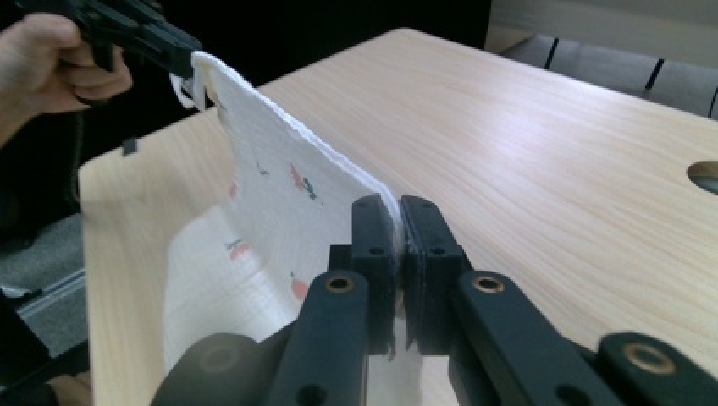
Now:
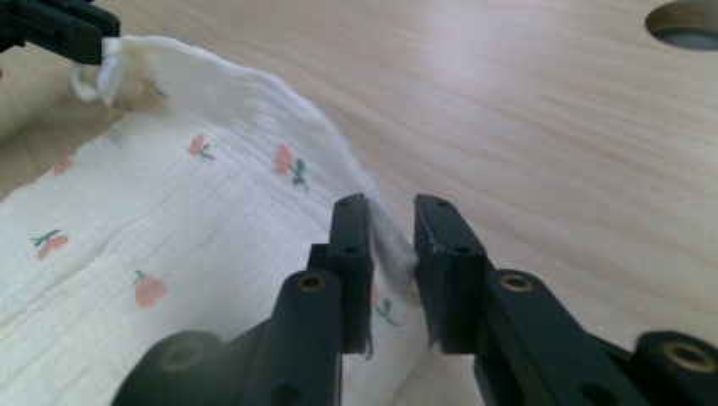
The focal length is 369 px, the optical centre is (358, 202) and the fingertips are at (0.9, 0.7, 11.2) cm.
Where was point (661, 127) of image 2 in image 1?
[692, 238]
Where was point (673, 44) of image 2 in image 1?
[703, 188]
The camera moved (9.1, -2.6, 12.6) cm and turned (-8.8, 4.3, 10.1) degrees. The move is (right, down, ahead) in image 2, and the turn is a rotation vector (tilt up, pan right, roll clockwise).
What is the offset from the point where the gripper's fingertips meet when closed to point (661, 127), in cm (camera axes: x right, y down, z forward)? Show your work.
Same point in image 1: (692, 238)
Lens distortion: small, but the parallax is too slight for a reliable depth
Depth ≈ 16.6 cm
Right of the camera ≈ 13.8 cm
Down from the camera ≈ -3.4 cm
From the fingertips = (right, down, depth) − fingertips = (13.8, -3.4, 16.6) − (0.9, 0.7, 11.2) = (12.9, -4.1, 5.4) cm
Would closing now pinch that exact spot? no
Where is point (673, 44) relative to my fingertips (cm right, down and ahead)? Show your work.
Same point in image 1: (703, 188)
Lens distortion: small
Corrected for the turn = (703, 188) rotated by (8.8, -4.3, -10.1) degrees = (651, 77)
Disparity in y = 77 − 44 = 33 px
Pixels from centre = 77 − 202 = -125 px
Depth = (focal length × move down − pixels from centre × move ahead) / disparity = (369 × (-2.6) − (-125) × 12.6) / 33 = (-959.4 − (-1575)) / 33 = 615.6 / 33 = 18.7 cm
Right of the camera ≈ 16.1 cm
Down from the camera ≈ -8.1 cm
From the fingertips = (right, down, depth) − fingertips = (16.1, -8.1, 18.7) − (0.9, 0.7, 11.2) = (15.2, -8.8, 7.5) cm
Would closing now pinch that exact spot? no
